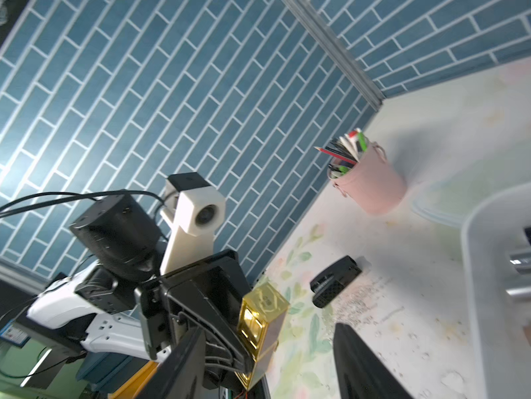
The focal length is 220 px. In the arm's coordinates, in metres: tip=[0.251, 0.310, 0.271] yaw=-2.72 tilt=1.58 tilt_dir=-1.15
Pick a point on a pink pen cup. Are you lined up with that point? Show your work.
Pink pen cup: at (371, 183)
Where the gripper would land if lowered vertically: below the image
Offset right in the image ≈ 0.086 m
Offset up in the image ≈ 0.318 m
Image right, in the arm's axes = (cos(yaw), sin(yaw)) = (cos(-2.72), sin(-2.72)) = (-0.912, -0.409)
Image up, in the arm's axes = (-sin(yaw), cos(yaw)) = (0.409, -0.912)
Move = offset right × image right + offset up × image up = 0.086 × (-0.912, -0.409) + 0.318 × (0.409, -0.912) = (0.052, -0.325) m
New position = tip + move = (0.251, 0.310) + (0.052, -0.325) = (0.303, -0.015) m
Length of the move = √(0.052² + (-0.325)²) = 0.329 m
Lined up (within 0.02 m)? 0.329 ≥ 0.02, so no
